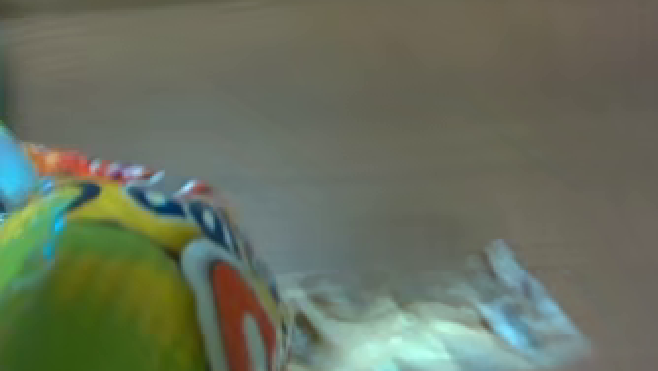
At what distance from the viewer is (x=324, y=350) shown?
43.3 cm

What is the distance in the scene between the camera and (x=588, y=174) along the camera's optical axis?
546 millimetres

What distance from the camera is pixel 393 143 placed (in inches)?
20.52

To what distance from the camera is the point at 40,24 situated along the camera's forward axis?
49.4 centimetres

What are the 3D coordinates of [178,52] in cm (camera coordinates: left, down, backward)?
(12.4, -10.9, -51.0)

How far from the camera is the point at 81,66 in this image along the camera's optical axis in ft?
1.606

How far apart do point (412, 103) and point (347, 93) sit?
0.053m

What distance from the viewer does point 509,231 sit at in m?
0.516

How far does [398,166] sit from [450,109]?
0.225 ft

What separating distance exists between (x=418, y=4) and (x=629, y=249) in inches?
9.99

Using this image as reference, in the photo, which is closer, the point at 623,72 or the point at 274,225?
the point at 274,225

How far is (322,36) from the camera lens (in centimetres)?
54.0

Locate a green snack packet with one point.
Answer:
[115,362]

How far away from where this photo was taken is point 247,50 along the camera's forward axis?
0.522m

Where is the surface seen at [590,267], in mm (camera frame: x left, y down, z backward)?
(-190, 61, -520)

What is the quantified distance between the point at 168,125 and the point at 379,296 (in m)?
0.205

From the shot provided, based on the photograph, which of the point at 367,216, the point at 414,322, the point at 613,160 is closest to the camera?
the point at 414,322

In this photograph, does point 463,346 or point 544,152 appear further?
point 544,152
